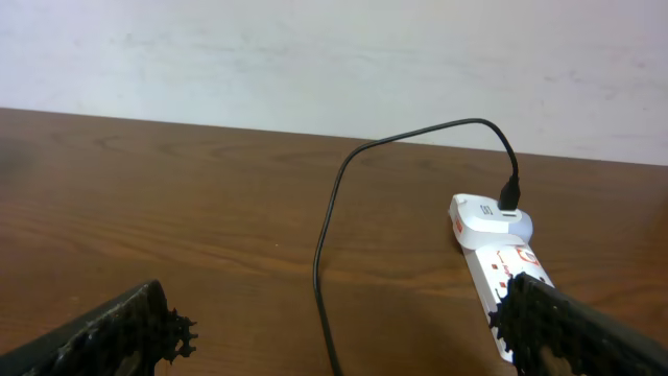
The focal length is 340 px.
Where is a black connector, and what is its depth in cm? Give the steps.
Location: (508, 200)
Edge pixels: (505, 210), (516, 176)
Span in pixels = √((516 − 505)² + (210 − 176)²) = 36 px
True span ≈ 3.6 cm
Distance = focal length × true span ÷ span in pixels = 340 × 3.6 ÷ 36 = 34.0 cm
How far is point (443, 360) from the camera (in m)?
0.258
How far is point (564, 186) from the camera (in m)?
0.499
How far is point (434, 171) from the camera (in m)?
0.515
